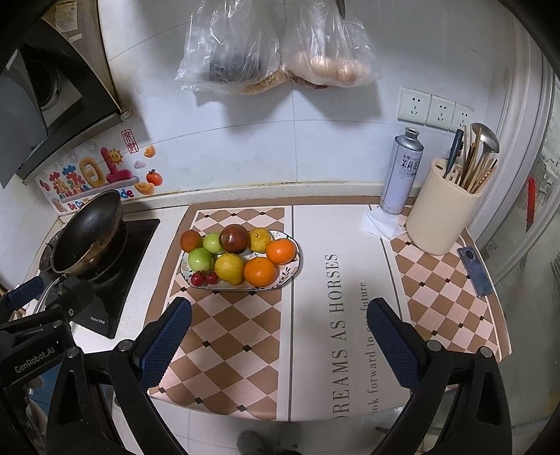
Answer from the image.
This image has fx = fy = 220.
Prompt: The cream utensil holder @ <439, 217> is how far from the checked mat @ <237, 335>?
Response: 49.5 cm

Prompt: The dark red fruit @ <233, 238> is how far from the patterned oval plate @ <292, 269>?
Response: 13.7 cm

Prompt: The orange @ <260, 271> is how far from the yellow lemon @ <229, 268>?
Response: 6.2 cm

